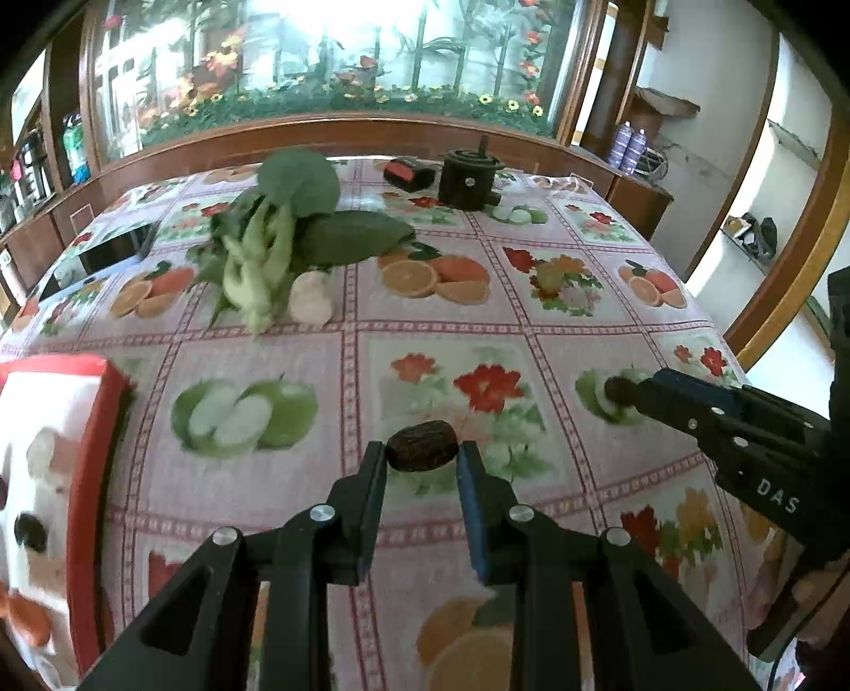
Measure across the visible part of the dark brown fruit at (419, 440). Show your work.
True size ~ 1.9 cm
Endpoints: (415, 424), (428, 471)
Size in pixels = sqrt((428 - 415)**2 + (471 - 424)**2) = 49 px
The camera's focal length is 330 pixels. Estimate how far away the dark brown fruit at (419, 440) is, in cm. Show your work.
Depth = focal length * true size / size in pixels = 330 * 1.9 / 49 = 12.8 cm
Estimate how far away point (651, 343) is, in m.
0.23
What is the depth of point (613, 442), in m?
0.17
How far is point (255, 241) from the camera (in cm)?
18.5
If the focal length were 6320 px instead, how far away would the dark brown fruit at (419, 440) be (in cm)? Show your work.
Depth = focal length * true size / size in pixels = 6320 * 1.9 / 49 = 245.1 cm
